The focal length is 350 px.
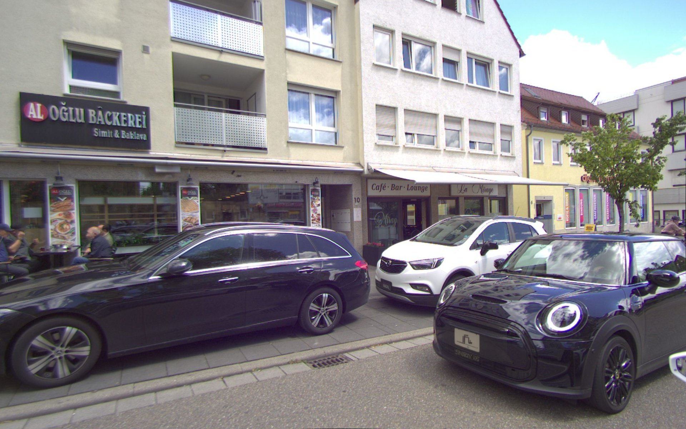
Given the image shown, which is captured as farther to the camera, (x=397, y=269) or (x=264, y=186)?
(x=264, y=186)

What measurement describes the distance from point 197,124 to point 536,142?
2212cm

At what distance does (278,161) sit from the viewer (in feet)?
34.1

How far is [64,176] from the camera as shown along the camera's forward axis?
783 centimetres

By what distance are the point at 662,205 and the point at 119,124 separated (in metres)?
47.1

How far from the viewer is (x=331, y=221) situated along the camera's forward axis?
43.1 feet

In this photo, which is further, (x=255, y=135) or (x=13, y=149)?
(x=255, y=135)

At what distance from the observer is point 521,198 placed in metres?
22.9

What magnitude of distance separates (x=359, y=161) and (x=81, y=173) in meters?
7.62

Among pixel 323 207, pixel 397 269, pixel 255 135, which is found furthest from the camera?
pixel 323 207

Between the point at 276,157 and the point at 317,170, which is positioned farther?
the point at 317,170

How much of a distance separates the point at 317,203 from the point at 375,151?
8.99 feet

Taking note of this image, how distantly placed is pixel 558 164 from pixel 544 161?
5.33 ft

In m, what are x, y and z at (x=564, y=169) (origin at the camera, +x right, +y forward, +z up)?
(15.46, 24.83, 3.19)

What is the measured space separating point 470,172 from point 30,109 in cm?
1287

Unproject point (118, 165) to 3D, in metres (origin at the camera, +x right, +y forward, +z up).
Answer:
(-5.41, 8.39, 1.19)

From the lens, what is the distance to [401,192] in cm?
1330

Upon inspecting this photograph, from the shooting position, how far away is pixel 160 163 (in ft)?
28.4

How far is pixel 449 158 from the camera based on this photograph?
1385 cm

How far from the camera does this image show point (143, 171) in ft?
28.4

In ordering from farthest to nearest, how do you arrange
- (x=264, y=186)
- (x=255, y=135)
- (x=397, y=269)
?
(x=264, y=186)
(x=255, y=135)
(x=397, y=269)

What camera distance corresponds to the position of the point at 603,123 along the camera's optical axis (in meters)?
10.7

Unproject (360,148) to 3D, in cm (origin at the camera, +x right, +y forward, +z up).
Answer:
(49, 1190, 222)
